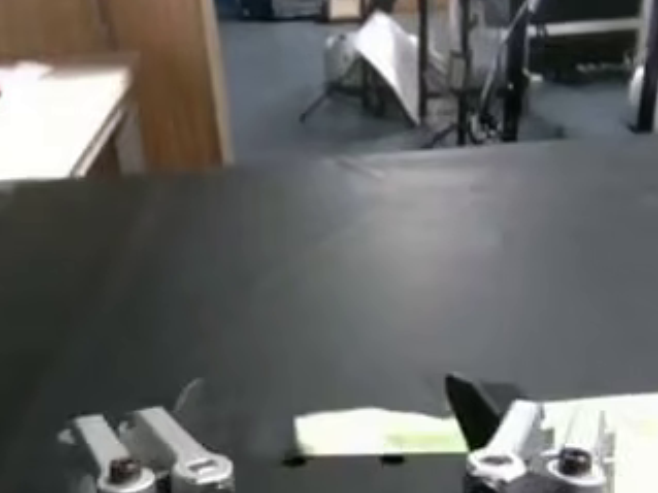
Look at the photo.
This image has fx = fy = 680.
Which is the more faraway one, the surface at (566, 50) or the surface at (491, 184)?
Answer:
surface at (566, 50)
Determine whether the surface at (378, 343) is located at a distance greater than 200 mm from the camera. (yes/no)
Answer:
Yes.
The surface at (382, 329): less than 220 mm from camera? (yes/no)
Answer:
No.
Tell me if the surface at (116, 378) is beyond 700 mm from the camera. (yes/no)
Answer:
No.
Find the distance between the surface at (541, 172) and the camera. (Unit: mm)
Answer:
501
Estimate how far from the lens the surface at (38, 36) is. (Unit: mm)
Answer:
1239
